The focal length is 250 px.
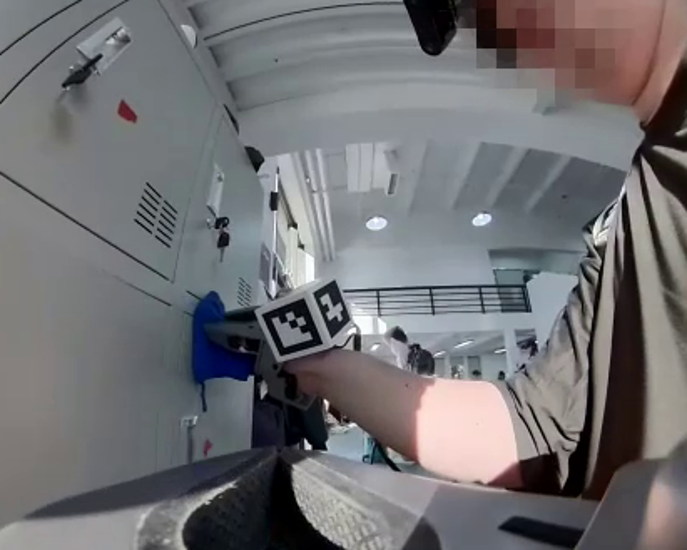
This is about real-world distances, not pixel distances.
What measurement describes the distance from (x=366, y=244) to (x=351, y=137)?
485.0cm

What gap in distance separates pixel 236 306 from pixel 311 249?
5309 millimetres

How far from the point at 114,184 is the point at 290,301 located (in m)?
0.224

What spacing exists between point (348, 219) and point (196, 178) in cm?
592.4

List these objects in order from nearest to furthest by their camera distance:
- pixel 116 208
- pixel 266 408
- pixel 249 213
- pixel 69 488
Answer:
pixel 69 488 < pixel 116 208 < pixel 249 213 < pixel 266 408

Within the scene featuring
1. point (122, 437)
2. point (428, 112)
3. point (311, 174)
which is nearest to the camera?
point (122, 437)

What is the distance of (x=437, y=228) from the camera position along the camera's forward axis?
6423mm

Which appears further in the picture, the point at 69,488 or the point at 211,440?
the point at 211,440

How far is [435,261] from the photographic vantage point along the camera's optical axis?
6245mm

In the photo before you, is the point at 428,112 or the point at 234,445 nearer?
the point at 234,445

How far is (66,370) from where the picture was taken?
111 mm

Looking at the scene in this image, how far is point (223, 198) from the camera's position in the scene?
0.464m

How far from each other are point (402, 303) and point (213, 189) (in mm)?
5878

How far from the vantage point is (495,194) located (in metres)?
5.689

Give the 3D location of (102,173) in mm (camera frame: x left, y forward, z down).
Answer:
(225, 177, -117)

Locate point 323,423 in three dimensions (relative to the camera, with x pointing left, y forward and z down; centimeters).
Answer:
(7.4, 115.9, 76.0)

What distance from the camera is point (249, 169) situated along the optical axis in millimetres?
643

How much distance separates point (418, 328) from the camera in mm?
5842

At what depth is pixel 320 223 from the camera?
5.431m

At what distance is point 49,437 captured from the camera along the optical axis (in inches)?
3.04

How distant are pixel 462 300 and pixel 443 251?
121.8 cm

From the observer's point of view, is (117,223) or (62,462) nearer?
(62,462)

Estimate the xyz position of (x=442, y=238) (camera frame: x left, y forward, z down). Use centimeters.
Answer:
(-240.4, 636.0, -92.5)
